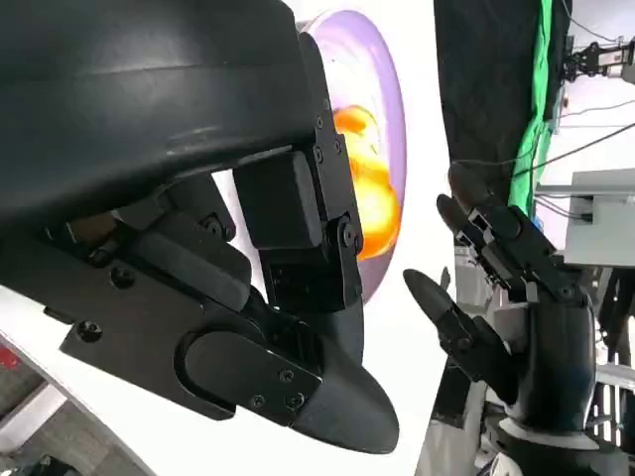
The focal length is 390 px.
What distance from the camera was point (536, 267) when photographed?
0.204 meters

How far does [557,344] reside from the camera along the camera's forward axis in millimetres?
189

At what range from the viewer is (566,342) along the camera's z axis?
7.39 inches

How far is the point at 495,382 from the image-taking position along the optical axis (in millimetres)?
216

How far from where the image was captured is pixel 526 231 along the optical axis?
0.705ft

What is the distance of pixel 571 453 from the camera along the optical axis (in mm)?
183

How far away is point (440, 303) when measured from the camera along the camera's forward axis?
0.235 meters

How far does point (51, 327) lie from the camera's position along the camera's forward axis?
143 mm

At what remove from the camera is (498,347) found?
219 mm
